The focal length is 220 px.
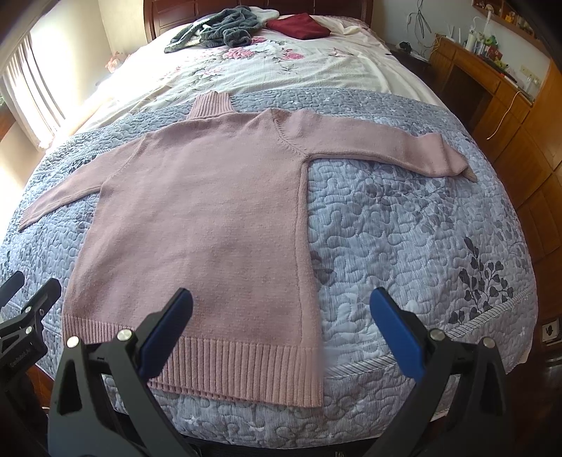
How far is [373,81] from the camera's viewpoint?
0.558 meters

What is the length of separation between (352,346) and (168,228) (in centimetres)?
32.1

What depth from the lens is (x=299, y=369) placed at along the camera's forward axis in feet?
0.712

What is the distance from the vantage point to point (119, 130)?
465 millimetres

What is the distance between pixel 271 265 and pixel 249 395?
6.83 inches

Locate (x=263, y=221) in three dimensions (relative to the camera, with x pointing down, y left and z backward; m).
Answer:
(-0.013, 0.027, -0.307)

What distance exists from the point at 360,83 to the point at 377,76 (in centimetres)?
13.9

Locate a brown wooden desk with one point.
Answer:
[492, 88]

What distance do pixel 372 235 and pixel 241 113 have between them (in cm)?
39.7

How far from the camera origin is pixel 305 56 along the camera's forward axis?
0.665 meters

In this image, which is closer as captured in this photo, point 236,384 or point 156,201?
point 236,384

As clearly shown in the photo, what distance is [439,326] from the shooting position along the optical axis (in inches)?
8.77

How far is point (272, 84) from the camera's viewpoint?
1.779ft

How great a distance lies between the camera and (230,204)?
33.0cm

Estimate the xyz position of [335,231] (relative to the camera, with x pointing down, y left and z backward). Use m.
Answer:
(0.000, -0.075, -0.297)

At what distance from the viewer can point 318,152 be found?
14.20 inches

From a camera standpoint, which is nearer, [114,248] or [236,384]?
[236,384]

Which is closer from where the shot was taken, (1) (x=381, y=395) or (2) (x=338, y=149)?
(1) (x=381, y=395)
